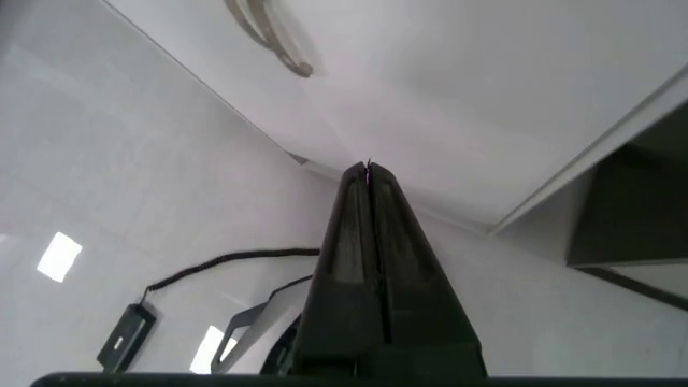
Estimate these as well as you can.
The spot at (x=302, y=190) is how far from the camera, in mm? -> 1184
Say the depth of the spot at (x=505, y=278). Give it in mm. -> 948
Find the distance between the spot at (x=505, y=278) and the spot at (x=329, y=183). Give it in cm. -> 59.7
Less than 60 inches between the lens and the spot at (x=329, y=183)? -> yes
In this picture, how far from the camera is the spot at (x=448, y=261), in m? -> 0.988
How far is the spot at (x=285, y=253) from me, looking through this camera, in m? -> 1.129
